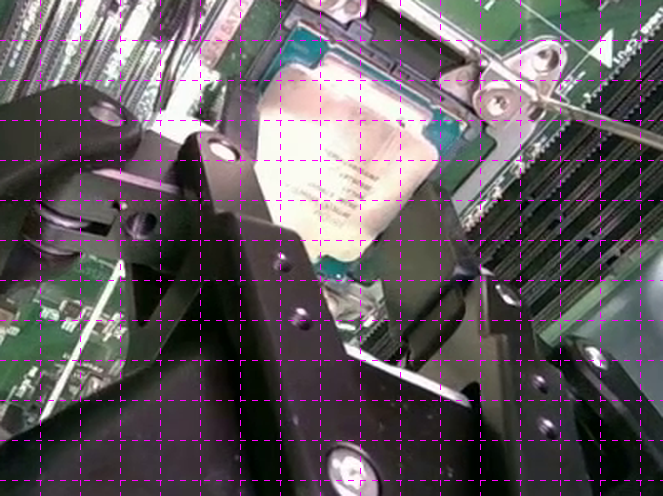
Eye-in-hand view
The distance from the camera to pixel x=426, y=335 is 131 mm.
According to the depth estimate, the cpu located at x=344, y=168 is 152 mm from the camera.
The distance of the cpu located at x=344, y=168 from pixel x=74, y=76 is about 65 mm.
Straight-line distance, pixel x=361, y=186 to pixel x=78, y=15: 74 mm.
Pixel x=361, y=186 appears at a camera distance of 155 mm.
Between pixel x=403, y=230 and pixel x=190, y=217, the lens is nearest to pixel x=190, y=217.
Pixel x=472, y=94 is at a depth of 148 mm.
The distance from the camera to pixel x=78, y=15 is 132 mm.
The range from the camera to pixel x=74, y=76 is 140 mm.
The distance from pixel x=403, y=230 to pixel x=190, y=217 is 64 mm.
